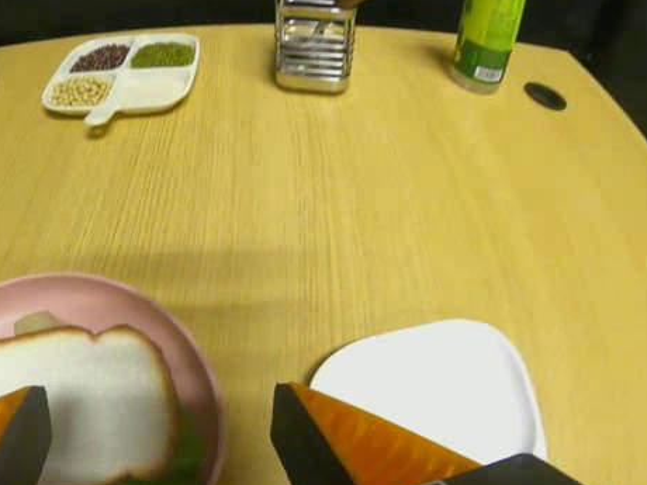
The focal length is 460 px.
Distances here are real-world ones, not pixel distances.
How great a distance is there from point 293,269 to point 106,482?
0.609 feet

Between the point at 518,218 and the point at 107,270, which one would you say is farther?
the point at 518,218

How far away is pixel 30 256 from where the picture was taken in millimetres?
278

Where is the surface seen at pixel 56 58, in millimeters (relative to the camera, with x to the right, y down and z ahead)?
(-313, -267, 456)

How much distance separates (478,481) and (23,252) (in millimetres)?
321

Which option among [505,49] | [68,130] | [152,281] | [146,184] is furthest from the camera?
[505,49]

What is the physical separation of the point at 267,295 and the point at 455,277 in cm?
12.9

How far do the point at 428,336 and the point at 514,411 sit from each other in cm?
8.1

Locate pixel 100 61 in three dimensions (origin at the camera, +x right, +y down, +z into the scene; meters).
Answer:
(-0.232, -0.233, 0.428)

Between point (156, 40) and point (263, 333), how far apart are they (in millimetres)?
411

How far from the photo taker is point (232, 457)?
0.719 ft

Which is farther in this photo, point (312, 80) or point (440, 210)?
point (312, 80)

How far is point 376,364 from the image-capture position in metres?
0.258

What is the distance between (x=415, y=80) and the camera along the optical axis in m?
0.467

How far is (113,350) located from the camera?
227 mm

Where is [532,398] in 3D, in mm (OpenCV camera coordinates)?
(137, 106, 248)

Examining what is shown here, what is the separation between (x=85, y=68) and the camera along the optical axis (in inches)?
16.53

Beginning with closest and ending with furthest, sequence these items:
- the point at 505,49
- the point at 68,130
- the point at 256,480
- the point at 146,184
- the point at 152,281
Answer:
the point at 256,480, the point at 152,281, the point at 146,184, the point at 68,130, the point at 505,49

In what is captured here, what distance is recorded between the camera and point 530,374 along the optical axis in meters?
0.270

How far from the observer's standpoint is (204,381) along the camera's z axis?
223mm

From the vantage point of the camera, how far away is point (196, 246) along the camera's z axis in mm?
303

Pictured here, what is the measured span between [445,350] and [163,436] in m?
0.167

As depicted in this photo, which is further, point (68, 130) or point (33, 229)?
point (68, 130)
